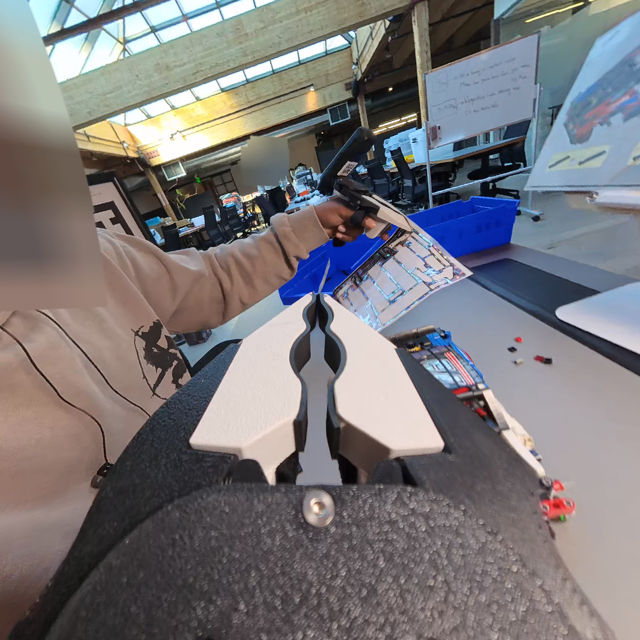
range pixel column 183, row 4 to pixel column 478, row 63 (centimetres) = 512.0
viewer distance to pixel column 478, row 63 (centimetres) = 231.3
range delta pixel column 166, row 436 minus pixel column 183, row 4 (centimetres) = -434.1
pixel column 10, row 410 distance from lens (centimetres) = 23.0
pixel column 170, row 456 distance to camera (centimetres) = 6.2
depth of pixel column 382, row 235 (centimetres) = 50.5
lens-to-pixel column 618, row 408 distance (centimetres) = 26.6
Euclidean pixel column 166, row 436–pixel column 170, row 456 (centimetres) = 0.6
